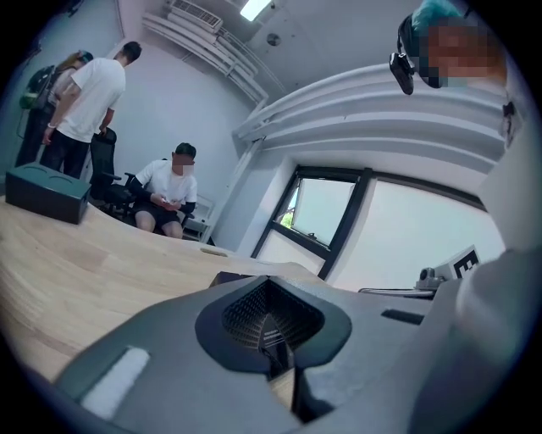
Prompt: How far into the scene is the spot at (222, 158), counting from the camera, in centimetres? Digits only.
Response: 211.9

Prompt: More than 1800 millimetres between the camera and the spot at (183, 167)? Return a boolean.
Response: false

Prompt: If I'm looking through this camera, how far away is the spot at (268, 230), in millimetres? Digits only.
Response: 1690

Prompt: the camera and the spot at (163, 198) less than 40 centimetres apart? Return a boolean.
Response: false

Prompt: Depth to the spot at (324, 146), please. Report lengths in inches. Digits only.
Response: 45.4

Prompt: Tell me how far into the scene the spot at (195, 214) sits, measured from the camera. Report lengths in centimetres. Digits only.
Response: 183.0

